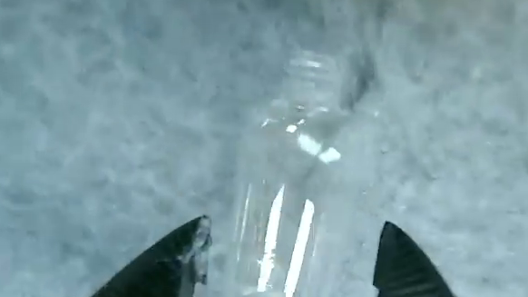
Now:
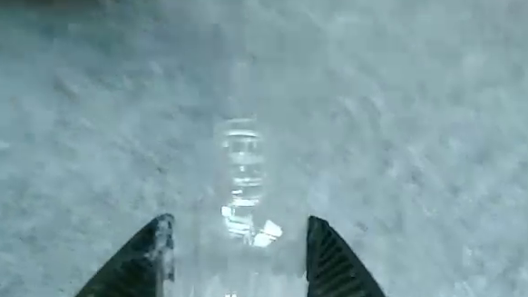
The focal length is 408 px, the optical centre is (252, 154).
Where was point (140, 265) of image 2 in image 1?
on the gripper
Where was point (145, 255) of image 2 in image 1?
on the gripper
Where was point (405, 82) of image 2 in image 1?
out of view
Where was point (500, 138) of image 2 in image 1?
out of view
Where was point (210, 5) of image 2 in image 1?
out of view
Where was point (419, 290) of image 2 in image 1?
out of view
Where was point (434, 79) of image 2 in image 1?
out of view
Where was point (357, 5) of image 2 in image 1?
out of view
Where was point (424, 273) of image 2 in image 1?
out of view
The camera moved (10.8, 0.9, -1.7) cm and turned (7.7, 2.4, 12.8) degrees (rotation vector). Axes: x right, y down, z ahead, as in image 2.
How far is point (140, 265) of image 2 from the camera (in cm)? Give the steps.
Match in image 1: it moves with the camera, so can't triangulate
Depth ≈ 10.0 cm
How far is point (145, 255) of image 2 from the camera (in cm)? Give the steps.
Match in image 1: it moves with the camera, so can't triangulate
Depth ≈ 10.4 cm
